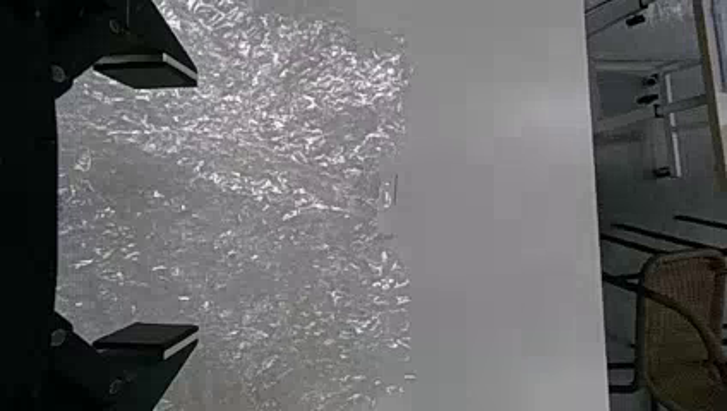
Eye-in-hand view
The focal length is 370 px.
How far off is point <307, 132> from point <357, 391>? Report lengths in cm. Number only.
18.9
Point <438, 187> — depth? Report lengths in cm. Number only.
31.4
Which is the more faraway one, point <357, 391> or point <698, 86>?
point <698, 86>
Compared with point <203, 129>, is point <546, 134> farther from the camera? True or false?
True
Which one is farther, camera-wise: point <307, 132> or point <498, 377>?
point <498, 377>
